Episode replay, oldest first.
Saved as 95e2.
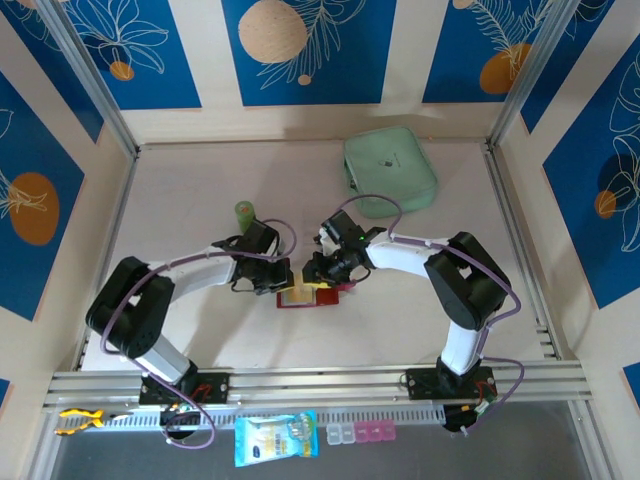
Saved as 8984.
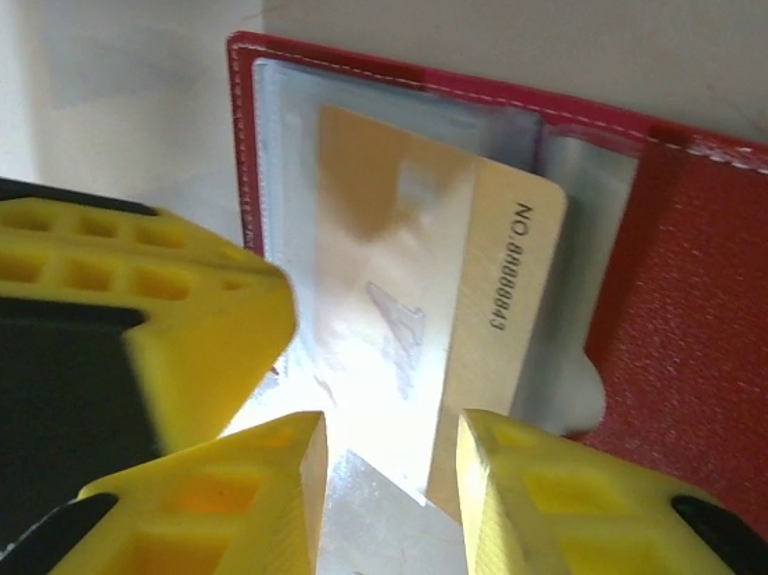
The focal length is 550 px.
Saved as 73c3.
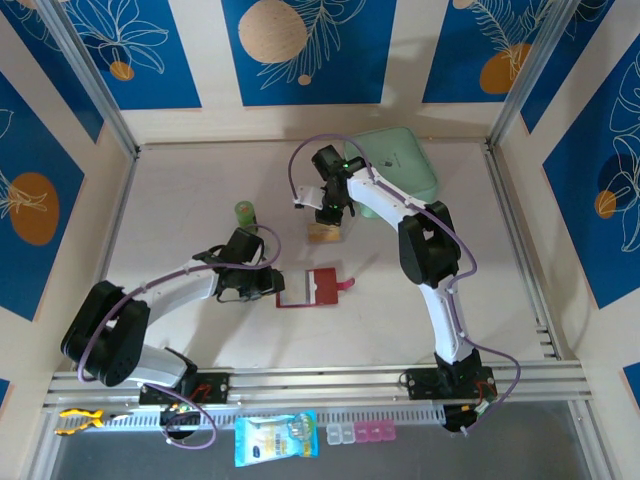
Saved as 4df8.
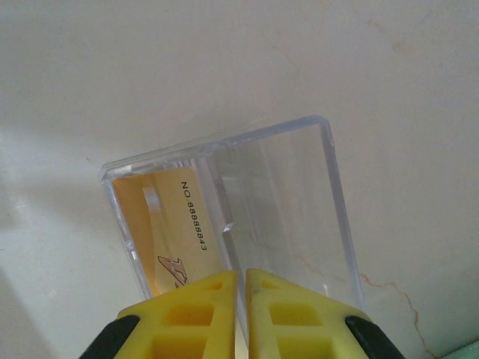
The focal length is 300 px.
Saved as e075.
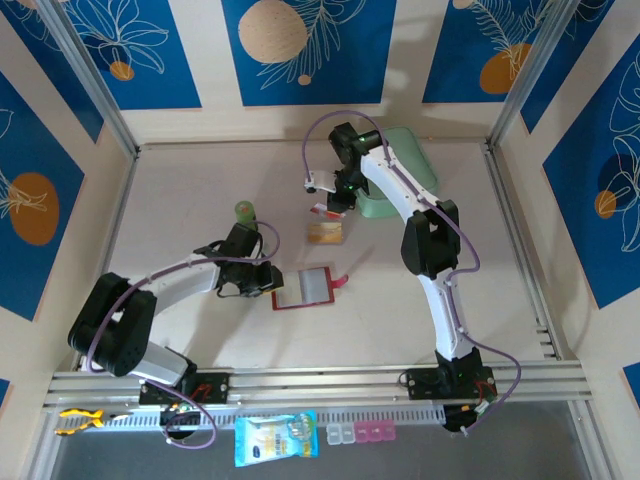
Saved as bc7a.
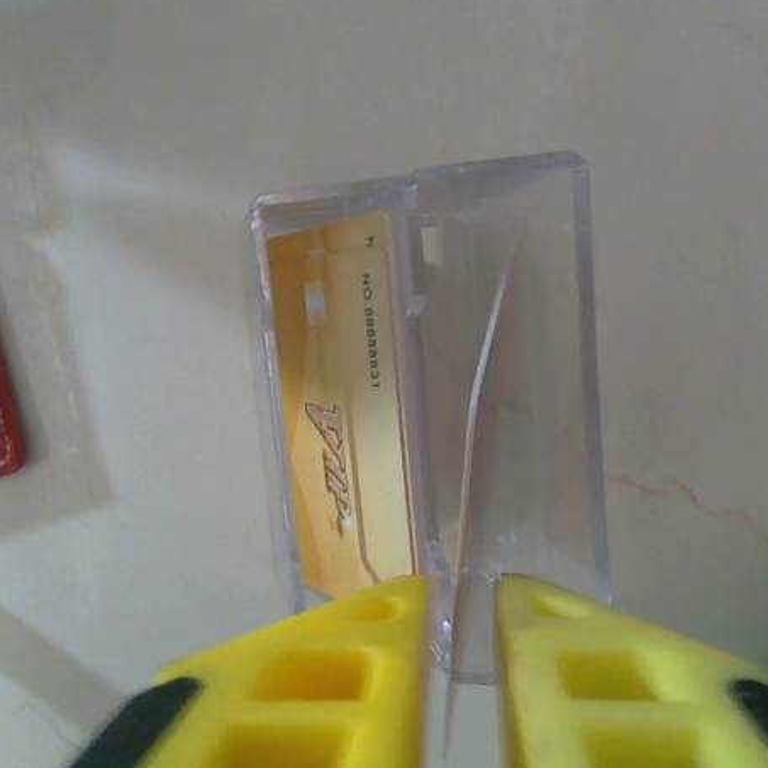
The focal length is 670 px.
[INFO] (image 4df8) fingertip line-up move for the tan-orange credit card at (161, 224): Left: 0.033 m, up: 0.002 m.
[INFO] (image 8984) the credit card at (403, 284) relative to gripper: Right: 0.002 m, up: 0.011 m, forward: 0.033 m.
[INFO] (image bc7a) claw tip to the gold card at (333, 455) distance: 0.072 m.
